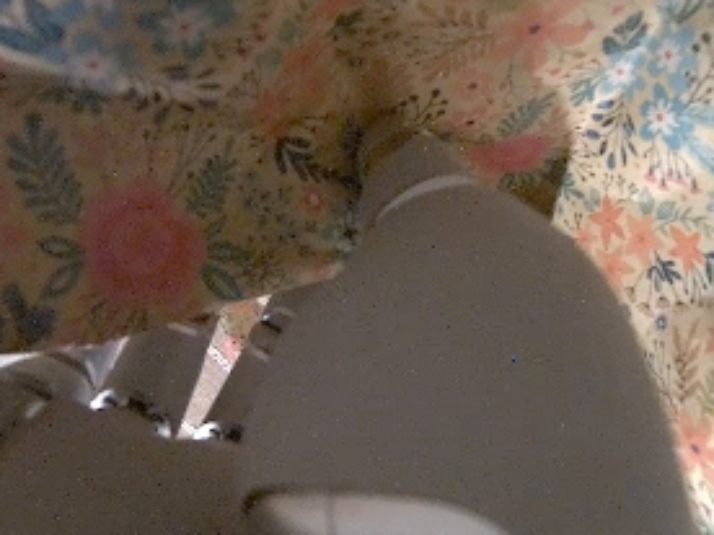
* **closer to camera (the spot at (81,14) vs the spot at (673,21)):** The spot at (81,14)
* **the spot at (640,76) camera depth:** 12.4cm
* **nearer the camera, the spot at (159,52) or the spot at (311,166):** The spot at (159,52)
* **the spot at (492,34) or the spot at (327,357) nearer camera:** The spot at (327,357)
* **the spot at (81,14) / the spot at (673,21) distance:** 10.5cm
